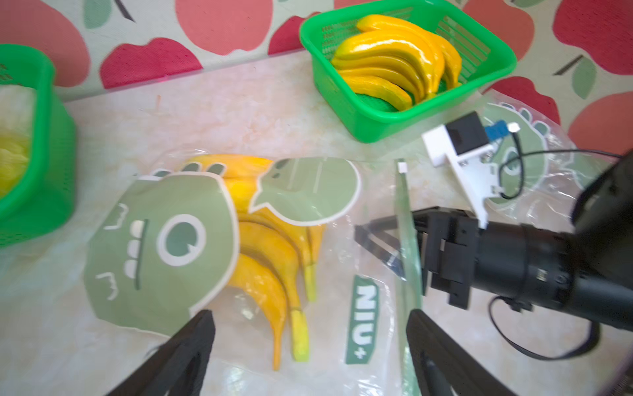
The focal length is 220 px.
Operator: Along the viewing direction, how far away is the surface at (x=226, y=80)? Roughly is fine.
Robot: Somewhere near 44 cm.
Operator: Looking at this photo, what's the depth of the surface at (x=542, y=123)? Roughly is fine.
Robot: 36 cm, roughly.
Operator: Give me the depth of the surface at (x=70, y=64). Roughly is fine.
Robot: 36 cm from the camera.
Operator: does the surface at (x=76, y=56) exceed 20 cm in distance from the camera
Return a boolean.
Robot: True
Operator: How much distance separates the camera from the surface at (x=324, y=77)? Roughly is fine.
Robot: The depth is 38 cm.
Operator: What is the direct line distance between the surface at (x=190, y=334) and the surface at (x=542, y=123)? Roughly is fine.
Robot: About 53 cm.
